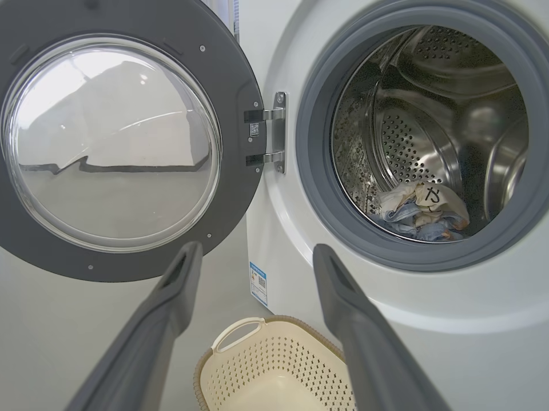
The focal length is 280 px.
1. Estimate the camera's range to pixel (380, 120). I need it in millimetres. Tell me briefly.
The camera is separated from pixel (380, 120) by 660 mm.
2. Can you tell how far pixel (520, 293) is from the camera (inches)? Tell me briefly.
Measured from the camera, pixel (520, 293) is 11.9 in away.
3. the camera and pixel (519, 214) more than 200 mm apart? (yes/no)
Yes
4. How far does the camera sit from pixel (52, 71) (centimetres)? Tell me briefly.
From where the picture was taken, pixel (52, 71) is about 29.2 cm away.
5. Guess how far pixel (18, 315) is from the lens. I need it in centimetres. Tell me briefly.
Pixel (18, 315) has a depth from the camera of 61.5 cm.
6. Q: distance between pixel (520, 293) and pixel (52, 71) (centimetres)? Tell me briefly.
The distance of pixel (520, 293) from pixel (52, 71) is about 56.8 cm.
